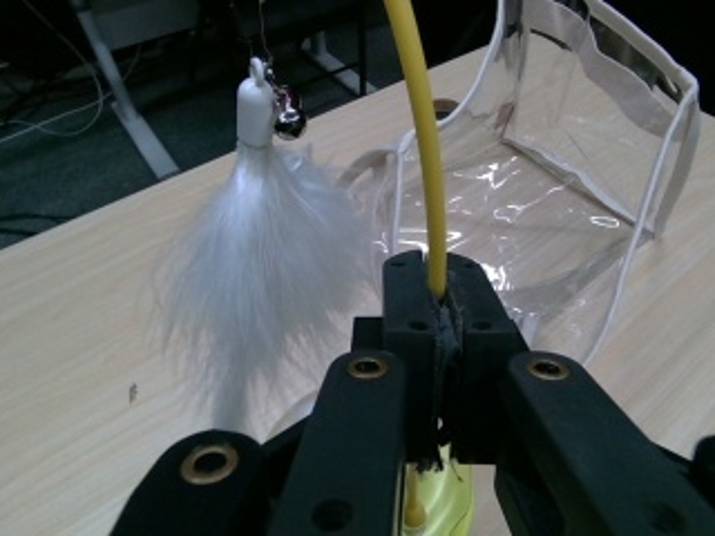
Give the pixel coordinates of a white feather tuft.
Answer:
(249, 255)

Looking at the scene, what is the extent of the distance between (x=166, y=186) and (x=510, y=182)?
365 millimetres

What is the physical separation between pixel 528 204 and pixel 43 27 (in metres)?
1.940

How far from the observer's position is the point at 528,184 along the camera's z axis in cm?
50.3

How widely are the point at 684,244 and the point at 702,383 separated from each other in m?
0.151

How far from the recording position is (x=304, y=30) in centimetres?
131.5

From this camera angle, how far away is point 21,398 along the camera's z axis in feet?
1.226

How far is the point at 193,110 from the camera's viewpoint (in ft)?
5.815

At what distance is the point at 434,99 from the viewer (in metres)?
0.618

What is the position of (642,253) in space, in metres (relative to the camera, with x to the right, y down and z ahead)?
(0.267, -0.014, 0.437)

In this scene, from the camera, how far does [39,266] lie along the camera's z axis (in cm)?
45.8

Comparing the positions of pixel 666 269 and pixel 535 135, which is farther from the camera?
pixel 535 135

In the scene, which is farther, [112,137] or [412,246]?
[112,137]

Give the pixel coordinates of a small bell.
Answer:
(289, 108)

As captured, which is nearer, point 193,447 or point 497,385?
point 193,447

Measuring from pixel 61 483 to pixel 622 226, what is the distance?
508 mm

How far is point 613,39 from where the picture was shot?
0.337 metres

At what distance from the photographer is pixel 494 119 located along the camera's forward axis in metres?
0.514

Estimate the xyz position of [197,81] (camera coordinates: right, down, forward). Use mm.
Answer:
(-611, -718, 1899)
